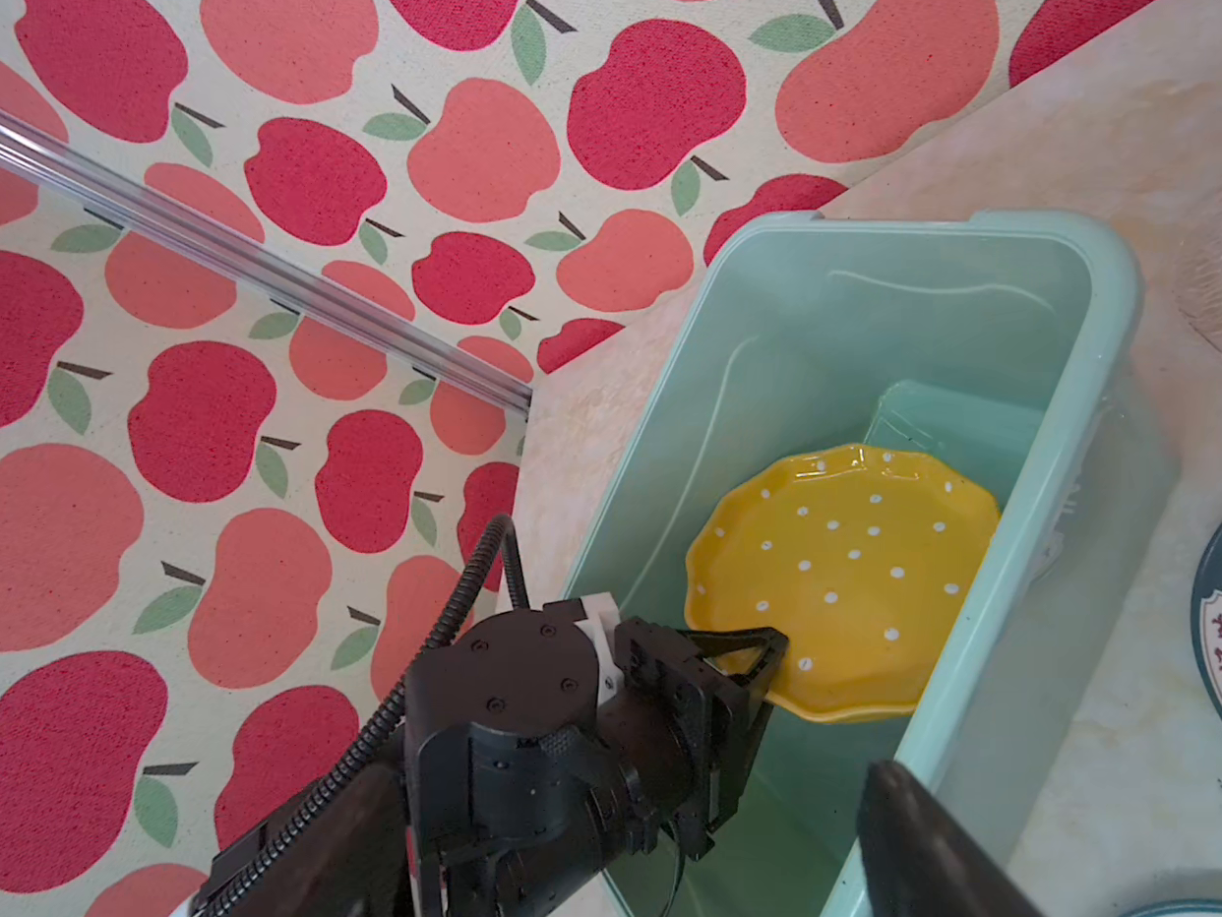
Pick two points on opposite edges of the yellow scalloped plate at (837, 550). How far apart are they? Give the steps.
Actual span ~ 18.0 cm
Opposite edges: (769, 699), (885, 450)
Span in the image = sqrt((885 - 769)**2 + (699 - 450)**2) = 275 px
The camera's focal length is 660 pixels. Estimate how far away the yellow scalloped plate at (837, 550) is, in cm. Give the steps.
Depth = focal length * actual span / span in the image = 660 * 18.0 / 275 = 43.2 cm
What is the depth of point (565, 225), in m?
0.765
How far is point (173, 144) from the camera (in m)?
0.718
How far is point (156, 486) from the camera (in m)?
0.718
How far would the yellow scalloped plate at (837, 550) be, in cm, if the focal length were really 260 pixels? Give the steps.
Depth = focal length * actual span / span in the image = 260 * 18.0 / 275 = 17.0 cm
